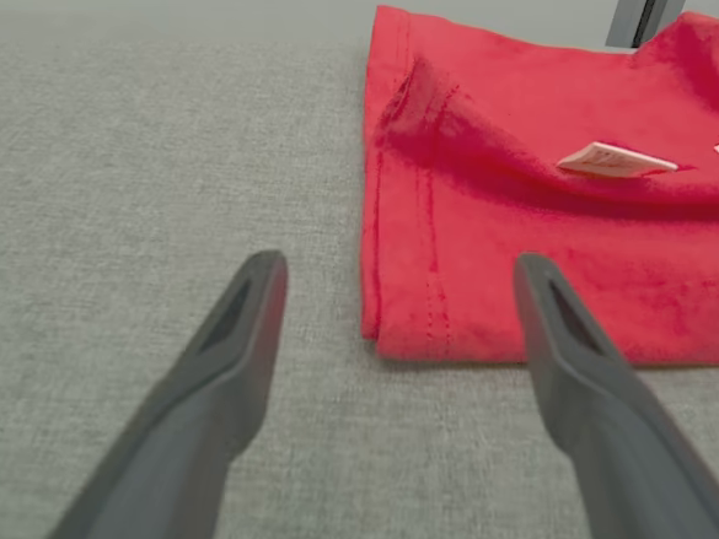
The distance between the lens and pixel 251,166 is 22 cm.
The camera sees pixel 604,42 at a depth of 61 cm.
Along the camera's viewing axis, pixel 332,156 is 23 cm out.
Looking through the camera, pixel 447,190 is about 19 cm away.
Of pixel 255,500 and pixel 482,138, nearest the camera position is pixel 255,500.
